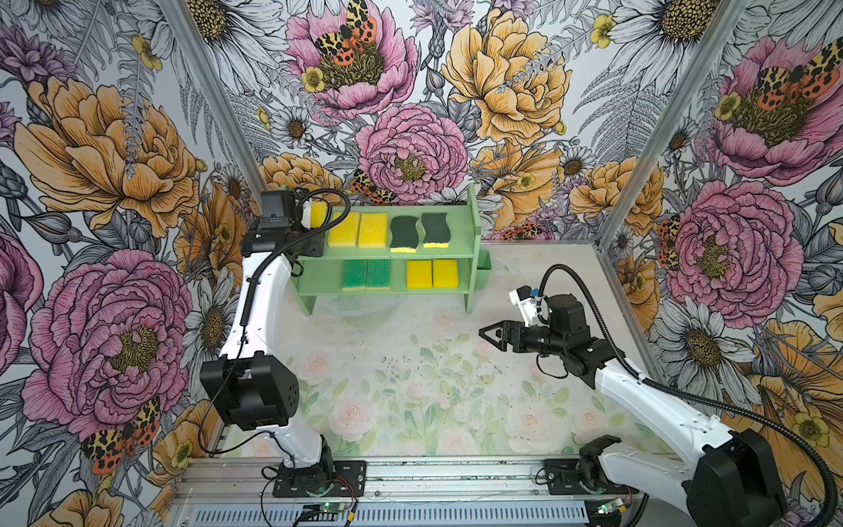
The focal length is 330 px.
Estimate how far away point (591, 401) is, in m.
0.87
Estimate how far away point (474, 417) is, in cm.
84.5
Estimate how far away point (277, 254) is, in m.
0.53
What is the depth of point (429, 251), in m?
0.84
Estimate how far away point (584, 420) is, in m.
0.84
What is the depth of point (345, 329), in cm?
101.7
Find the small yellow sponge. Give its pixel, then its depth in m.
(419, 272), 0.960 m
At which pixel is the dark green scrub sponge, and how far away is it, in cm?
(437, 236), 84.6 cm
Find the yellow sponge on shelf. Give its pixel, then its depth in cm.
(445, 272), 96.2 cm
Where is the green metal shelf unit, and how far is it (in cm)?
(375, 251), 83.4 cm
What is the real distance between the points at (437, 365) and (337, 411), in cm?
28.5
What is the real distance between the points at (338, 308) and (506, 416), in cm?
59.1
